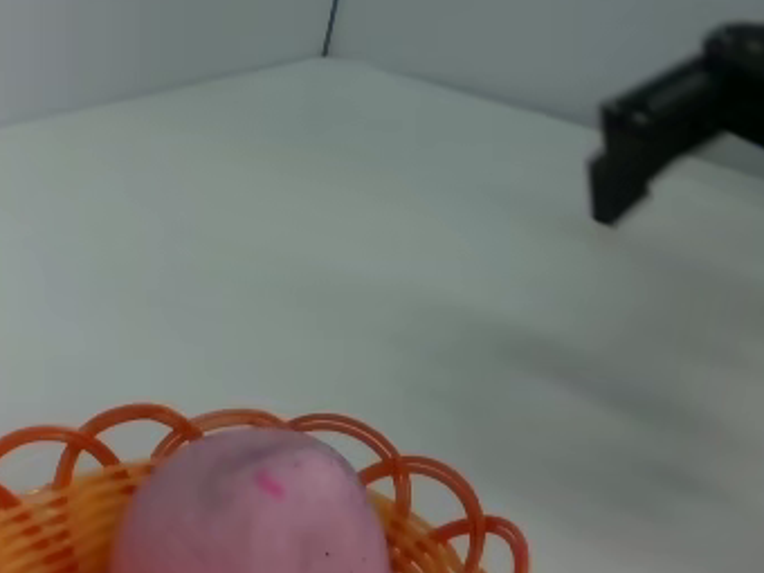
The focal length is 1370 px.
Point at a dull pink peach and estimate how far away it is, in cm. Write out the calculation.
Pixel: (250, 571)
Opposite edges: (111, 568), (389, 568)
Apparent span = 389 - 111 = 278 px
Actual span ≈ 6.1 cm
Distance = focal length · actual span / apparent span = 1370 · 6.1 / 278 = 30.1 cm
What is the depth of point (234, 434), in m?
0.319
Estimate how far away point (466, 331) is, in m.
0.523
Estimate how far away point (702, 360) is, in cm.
53.2
